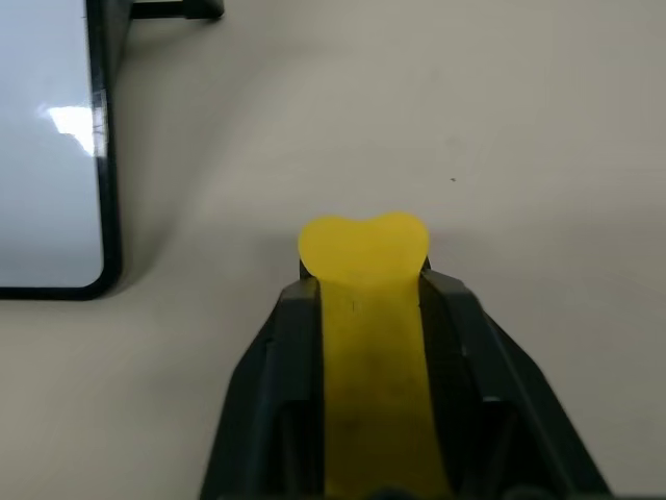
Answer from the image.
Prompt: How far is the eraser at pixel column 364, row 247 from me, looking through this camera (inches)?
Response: about 3.9 inches

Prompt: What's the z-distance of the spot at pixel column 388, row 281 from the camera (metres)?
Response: about 0.095 metres

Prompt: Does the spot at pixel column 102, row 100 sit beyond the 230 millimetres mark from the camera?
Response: nope

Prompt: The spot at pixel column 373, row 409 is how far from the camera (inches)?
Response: about 3.3 inches

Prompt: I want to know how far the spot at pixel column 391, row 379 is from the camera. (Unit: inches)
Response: about 3.4 inches

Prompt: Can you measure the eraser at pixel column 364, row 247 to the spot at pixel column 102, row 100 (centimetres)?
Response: about 9.4 centimetres

